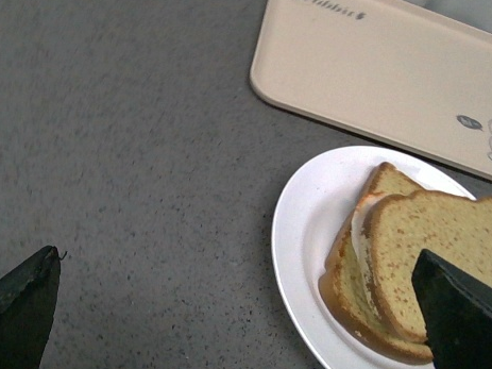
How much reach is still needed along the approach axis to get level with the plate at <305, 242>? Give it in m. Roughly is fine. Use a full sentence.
Looking down the gripper's axis, the fingertips are behind the plate at <305, 242> by 0.19 m.
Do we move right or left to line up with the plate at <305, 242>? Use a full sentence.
Relative to my fingers, the plate at <305, 242> is on my right.
